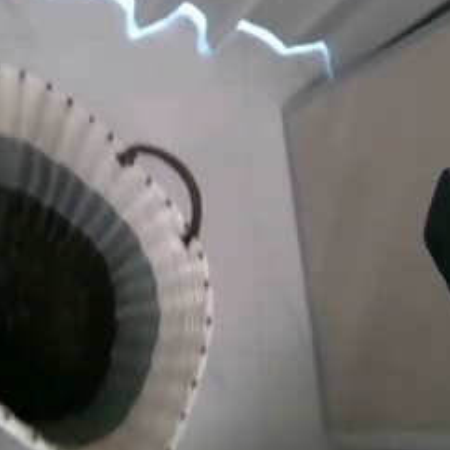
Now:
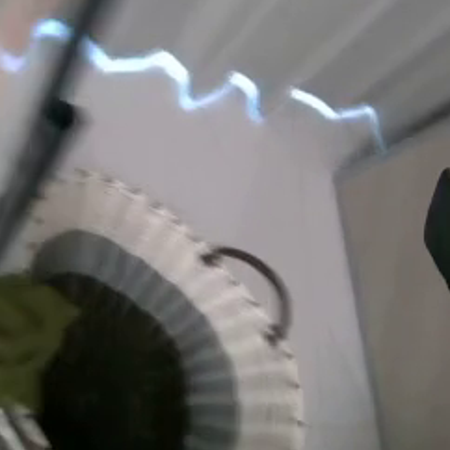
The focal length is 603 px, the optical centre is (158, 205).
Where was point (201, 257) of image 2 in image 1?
[118, 157]
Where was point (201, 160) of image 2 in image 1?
[146, 88]
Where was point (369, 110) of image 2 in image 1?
[321, 45]
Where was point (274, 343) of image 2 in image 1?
[188, 243]
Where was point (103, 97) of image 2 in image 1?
[46, 20]
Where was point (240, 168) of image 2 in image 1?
[187, 98]
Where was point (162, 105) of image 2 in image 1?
[109, 31]
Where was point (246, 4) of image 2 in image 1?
out of view
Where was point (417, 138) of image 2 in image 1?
[363, 68]
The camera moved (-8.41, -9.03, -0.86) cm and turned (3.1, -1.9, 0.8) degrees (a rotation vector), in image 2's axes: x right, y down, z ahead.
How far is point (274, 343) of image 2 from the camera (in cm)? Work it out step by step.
Same point in image 1: (188, 243)
Lens distortion: small
With the camera's turn undone = (188, 243) rotated by (-3.1, 1.9, -0.8) degrees = (209, 275)
Shift in y = 275 - 343 = -68 px
Pixels from centre = 275 - 205 = 70 px
Depth = (focal length * move down - pixels from centre * move ahead) / shift = (603 * (-9.03) - 70 * (-0.86)) / (-68) = (-5445.09 - (-60.2)) / (-68) = -5384.89 / (-68) = 79.2 cm
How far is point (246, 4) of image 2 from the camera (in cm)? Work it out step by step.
Same point in image 1: out of view, so can't triangulate
Depth: about 116.7 cm
